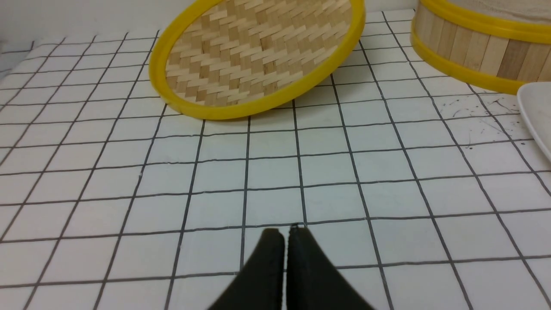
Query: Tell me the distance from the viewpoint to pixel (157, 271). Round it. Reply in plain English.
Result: Pixel (157, 271) lies at roughly 28cm from the camera.
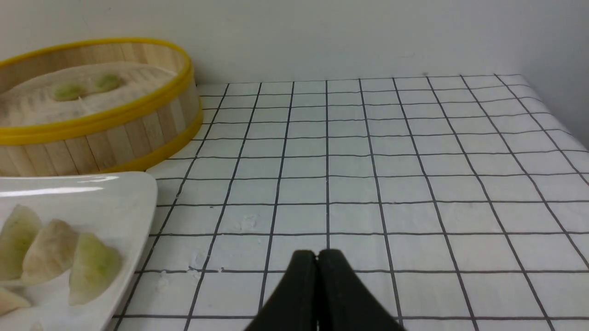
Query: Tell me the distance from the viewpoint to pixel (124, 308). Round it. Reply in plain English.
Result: Pixel (124, 308) lies at roughly 29cm from the camera.
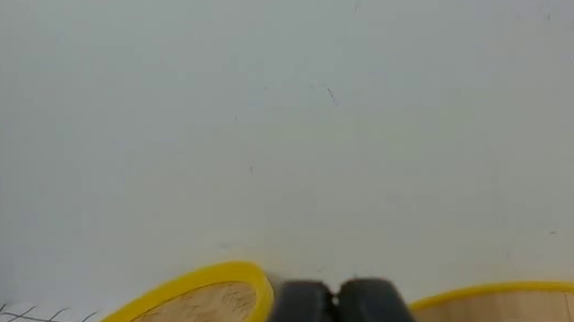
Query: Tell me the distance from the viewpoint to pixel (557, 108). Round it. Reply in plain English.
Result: Pixel (557, 108) lies at roughly 68cm from the camera.
